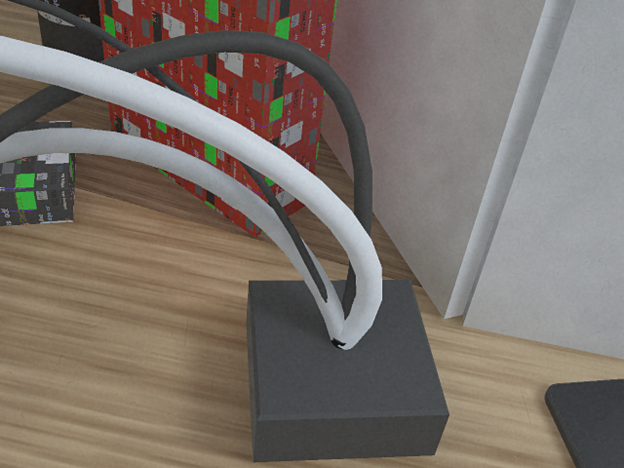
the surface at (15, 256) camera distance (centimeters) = 49
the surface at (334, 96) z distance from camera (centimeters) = 35
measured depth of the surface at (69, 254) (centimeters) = 49
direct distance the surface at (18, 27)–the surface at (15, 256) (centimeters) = 33
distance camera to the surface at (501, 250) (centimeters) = 43
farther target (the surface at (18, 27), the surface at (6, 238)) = surface at (18, 27)
